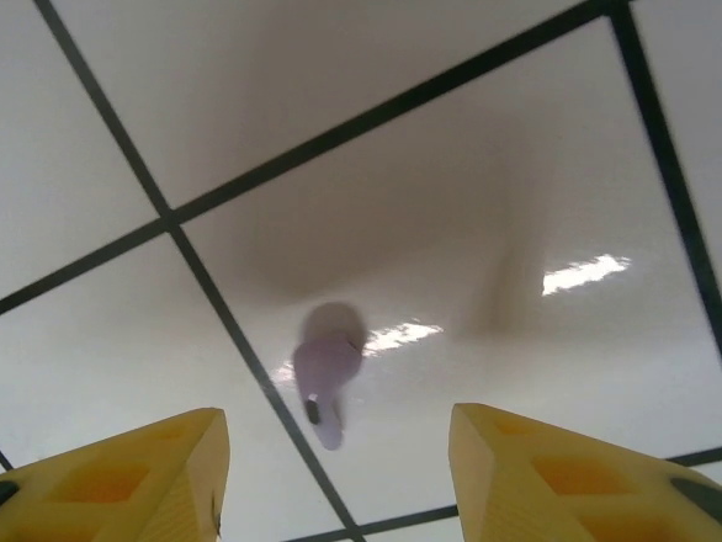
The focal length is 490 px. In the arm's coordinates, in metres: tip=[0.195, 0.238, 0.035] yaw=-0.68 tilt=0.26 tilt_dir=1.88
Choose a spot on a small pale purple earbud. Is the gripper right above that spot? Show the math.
Small pale purple earbud: pixel (325, 362)
Spot straight below the gripper: (360, 359)
Gap right in the image ≈ -0.009 m
Gap up in the image ≈ -0.002 m
Image right, in the arm's axes = (cos(yaw), sin(yaw)) = (cos(-0.68), sin(-0.68)) = (0.778, -0.629)
Image up, in the arm's axes = (-sin(yaw), cos(yaw)) = (0.629, 0.778)
Move = gap right · image right + gap up · image up = -0.009 · (0.778, -0.629) + (-0.002) · (0.629, 0.778) = (-0.008, 0.004) m
New position = tip + move = (0.195, 0.238) + (-0.008, 0.004) = (0.187, 0.242) m
Length of the move = √((-0.008)² + 0.004²) = 0.009 m
Lined up (within 0.02 m)? 0.009 < 0.02, so yes
